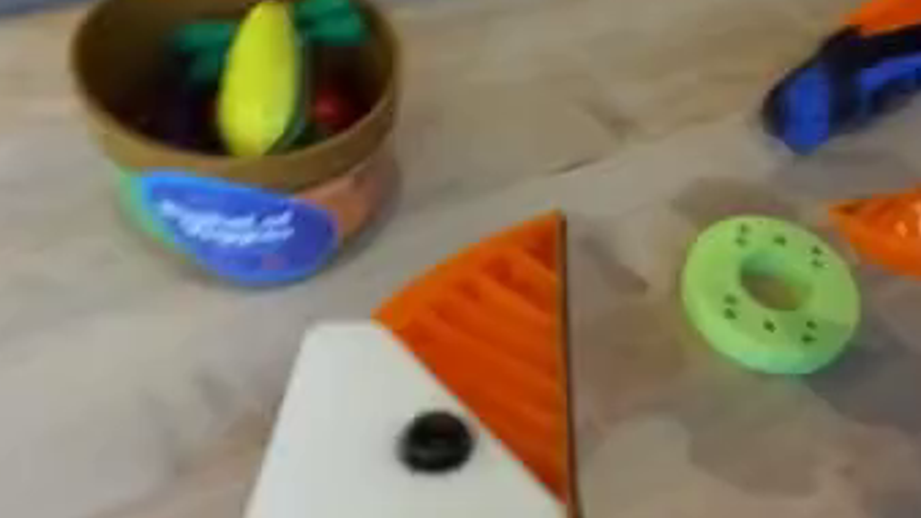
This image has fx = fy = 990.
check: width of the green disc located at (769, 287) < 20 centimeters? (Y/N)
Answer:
Y
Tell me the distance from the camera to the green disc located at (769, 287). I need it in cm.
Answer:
51.0
